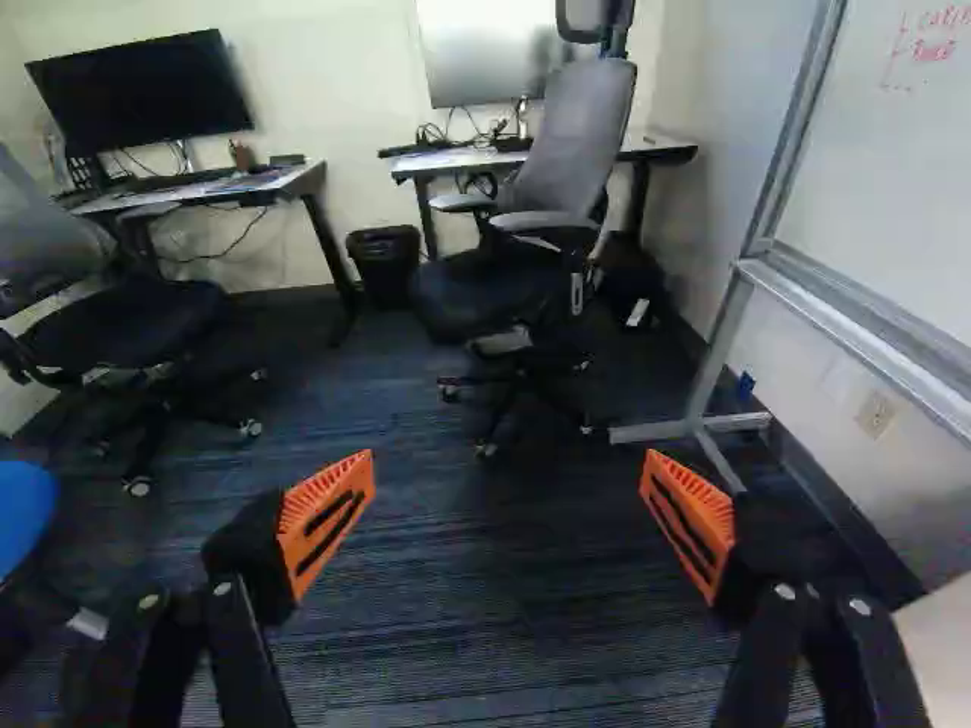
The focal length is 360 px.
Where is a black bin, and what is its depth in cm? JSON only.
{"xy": [387, 264], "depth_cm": 192.2}
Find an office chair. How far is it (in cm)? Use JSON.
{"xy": [525, 258], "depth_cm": 118.1}
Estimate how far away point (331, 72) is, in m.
1.58
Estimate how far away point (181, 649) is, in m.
0.10
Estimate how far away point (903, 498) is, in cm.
79.4
